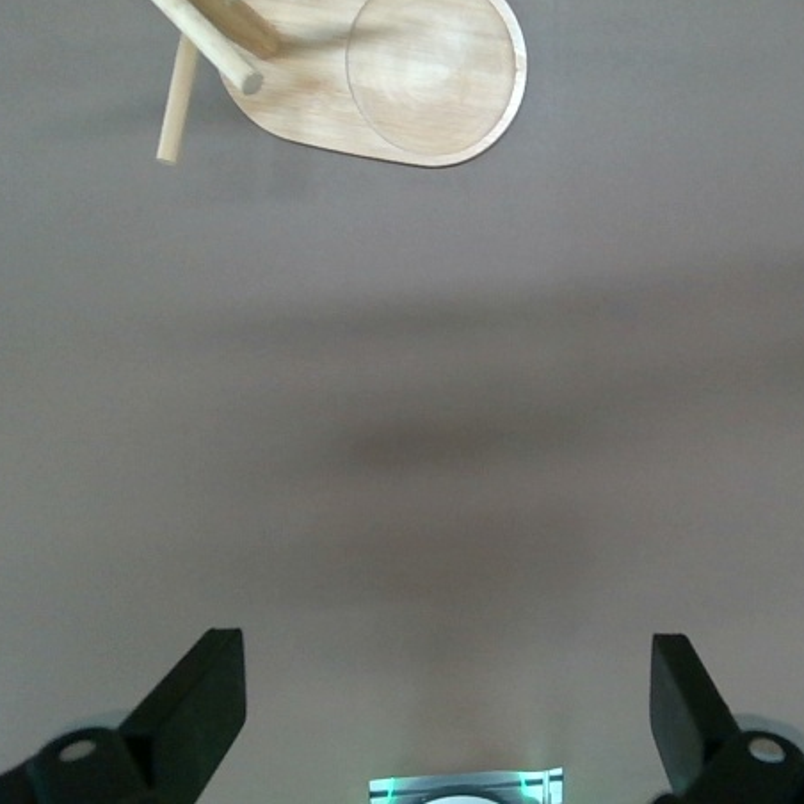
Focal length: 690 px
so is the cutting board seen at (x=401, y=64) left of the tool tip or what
yep
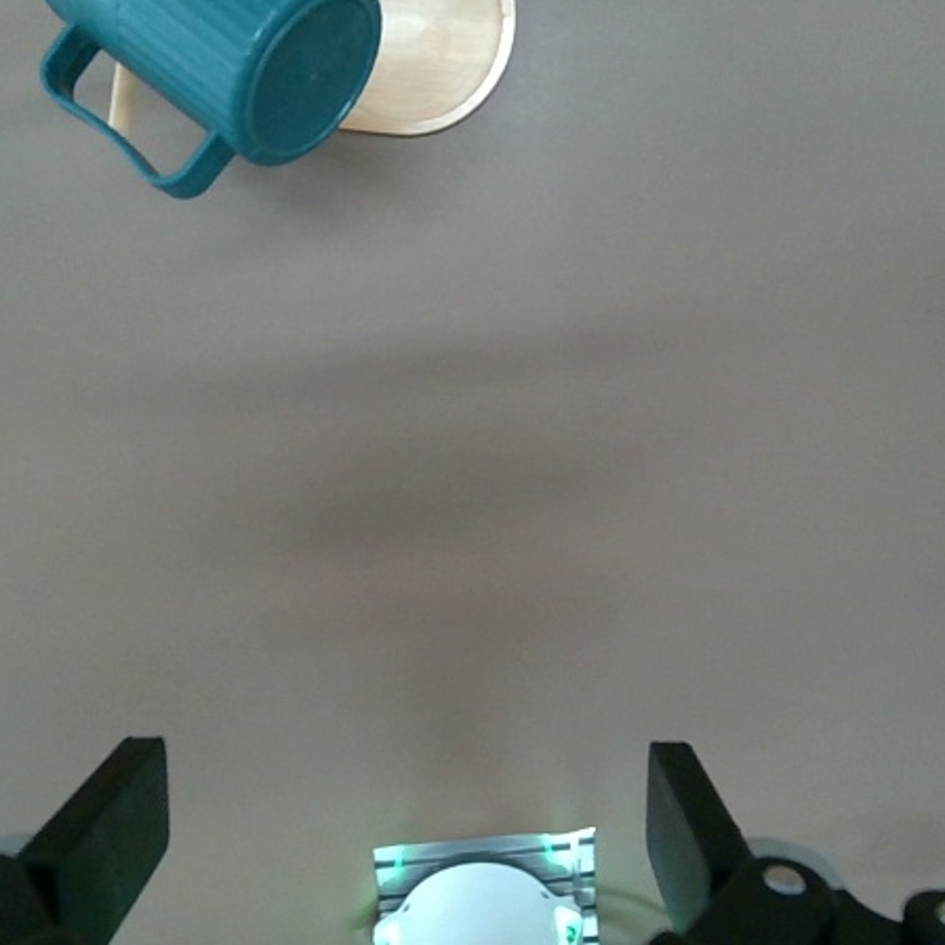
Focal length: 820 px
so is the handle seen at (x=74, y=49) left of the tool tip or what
yep
